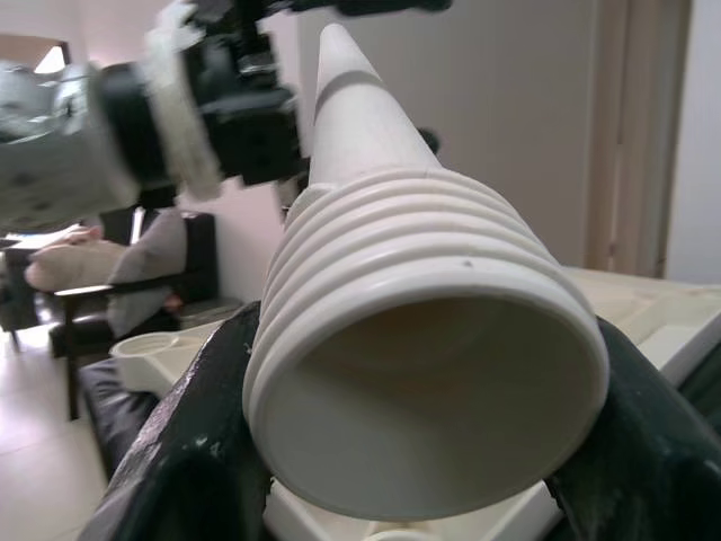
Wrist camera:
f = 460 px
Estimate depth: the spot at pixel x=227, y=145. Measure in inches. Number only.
6.3
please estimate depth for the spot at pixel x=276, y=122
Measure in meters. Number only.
0.156
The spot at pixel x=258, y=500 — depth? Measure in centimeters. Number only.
6.2
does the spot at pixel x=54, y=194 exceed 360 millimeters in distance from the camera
No.
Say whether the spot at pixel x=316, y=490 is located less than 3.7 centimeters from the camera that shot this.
No.
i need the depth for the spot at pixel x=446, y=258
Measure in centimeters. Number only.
5.4
